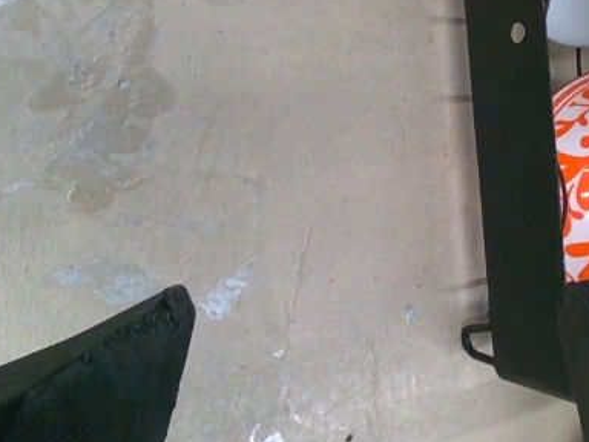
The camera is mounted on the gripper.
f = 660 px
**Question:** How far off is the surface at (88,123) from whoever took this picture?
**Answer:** ~0.255 m

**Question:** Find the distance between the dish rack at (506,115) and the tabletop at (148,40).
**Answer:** ~0.145 m

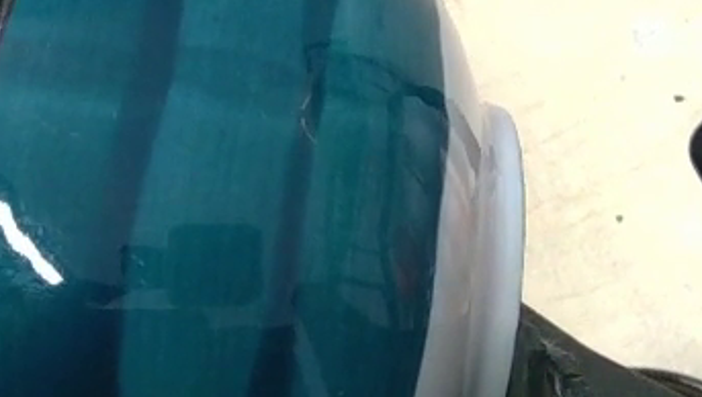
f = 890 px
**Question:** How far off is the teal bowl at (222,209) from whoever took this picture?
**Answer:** ~0.088 m

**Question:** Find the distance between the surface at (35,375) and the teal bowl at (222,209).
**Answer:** ~0.024 m

